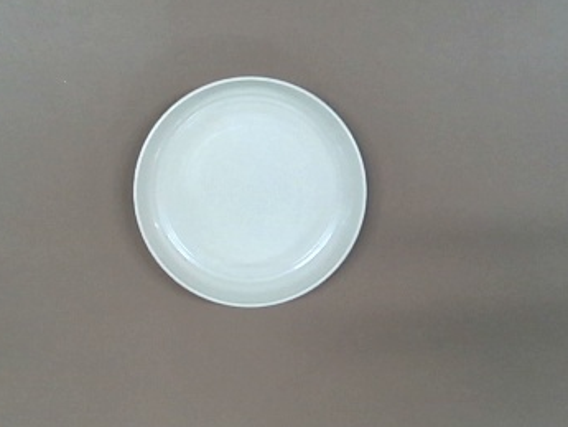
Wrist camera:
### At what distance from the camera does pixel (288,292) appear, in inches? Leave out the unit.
22.4

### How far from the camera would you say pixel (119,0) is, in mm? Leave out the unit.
531

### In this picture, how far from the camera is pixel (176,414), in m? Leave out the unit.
0.601

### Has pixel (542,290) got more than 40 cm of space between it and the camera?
yes

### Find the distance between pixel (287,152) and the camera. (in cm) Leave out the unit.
55.8

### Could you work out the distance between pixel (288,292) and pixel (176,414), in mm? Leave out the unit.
166

